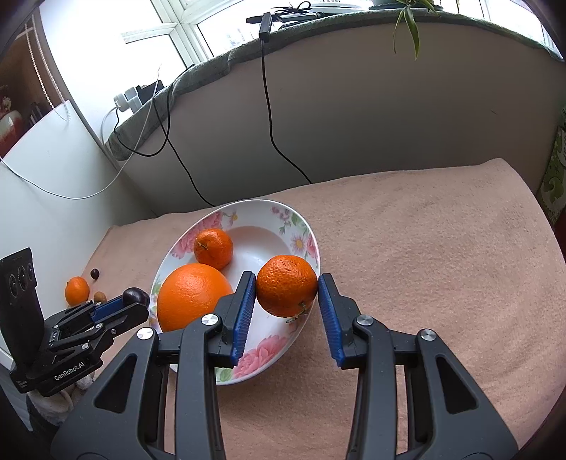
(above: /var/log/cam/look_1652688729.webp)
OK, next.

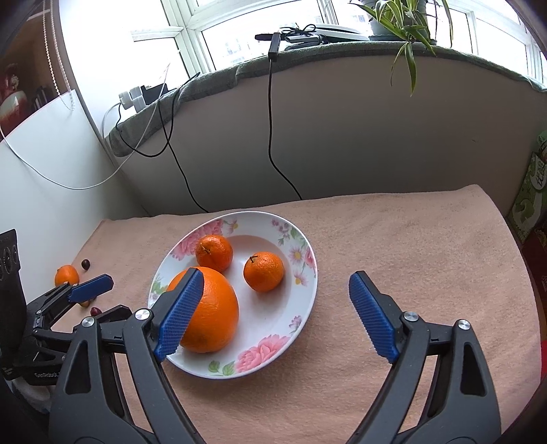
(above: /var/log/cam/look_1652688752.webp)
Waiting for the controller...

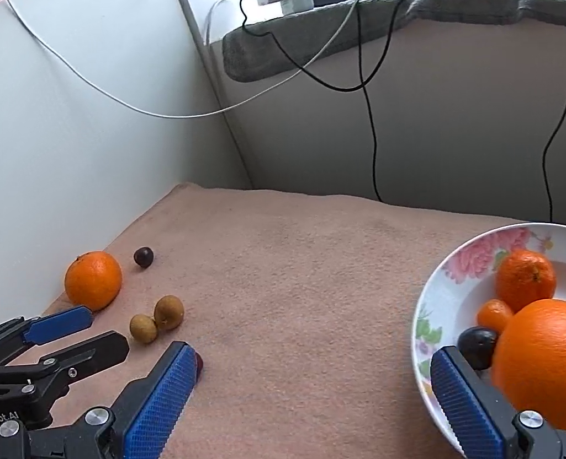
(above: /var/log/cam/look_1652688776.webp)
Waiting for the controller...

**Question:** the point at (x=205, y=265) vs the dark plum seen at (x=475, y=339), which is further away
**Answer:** the point at (x=205, y=265)

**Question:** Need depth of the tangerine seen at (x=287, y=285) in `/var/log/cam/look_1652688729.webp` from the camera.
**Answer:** roughly 4.3 inches

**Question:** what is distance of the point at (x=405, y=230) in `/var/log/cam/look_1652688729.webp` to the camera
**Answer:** roughly 6.8 inches

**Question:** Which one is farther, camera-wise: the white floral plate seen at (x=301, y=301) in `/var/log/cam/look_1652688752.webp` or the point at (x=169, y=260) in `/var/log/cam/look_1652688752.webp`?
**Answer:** the point at (x=169, y=260) in `/var/log/cam/look_1652688752.webp`

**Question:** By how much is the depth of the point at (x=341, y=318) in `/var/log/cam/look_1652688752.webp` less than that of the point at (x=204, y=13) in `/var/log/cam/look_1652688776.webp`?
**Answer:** 12.6 inches

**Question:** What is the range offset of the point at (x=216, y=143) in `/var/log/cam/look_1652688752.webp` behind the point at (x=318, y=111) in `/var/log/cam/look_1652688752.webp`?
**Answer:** roughly 2.7 inches

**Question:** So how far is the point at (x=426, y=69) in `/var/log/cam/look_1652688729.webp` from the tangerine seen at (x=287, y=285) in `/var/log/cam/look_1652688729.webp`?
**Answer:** roughly 14.3 inches

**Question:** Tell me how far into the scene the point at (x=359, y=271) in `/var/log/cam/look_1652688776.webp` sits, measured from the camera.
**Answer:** roughly 10.3 inches

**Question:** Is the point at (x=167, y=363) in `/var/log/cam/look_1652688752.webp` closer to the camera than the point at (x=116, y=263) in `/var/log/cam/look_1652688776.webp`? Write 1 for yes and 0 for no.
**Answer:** 1

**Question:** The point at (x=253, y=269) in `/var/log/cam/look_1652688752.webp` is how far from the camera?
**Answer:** roughly 7.0 inches

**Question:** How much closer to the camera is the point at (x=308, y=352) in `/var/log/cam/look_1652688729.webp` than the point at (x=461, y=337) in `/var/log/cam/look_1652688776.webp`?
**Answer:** 0.9 inches

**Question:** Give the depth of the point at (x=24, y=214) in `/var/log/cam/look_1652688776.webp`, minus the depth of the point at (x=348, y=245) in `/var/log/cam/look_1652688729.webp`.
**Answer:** 5.4 inches

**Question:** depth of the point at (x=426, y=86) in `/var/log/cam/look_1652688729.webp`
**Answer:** roughly 9.4 inches

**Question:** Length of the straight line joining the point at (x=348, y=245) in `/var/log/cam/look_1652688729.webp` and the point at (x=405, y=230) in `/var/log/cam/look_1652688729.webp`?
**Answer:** roughly 2.1 inches

